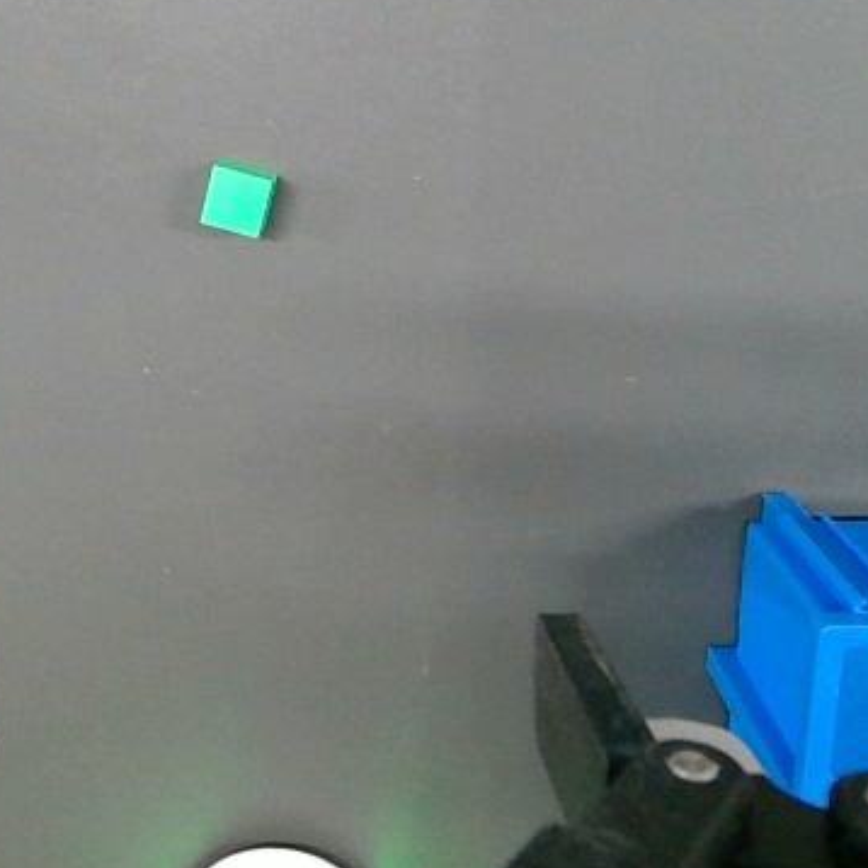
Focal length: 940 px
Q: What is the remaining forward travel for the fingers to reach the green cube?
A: The forward offset of the green cube from the gripper's fingertips along the gripper's axis is 40.0 cm.
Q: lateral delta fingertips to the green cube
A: To be in line with the green cube, the fingertips should slide 4.0 cm to the left.
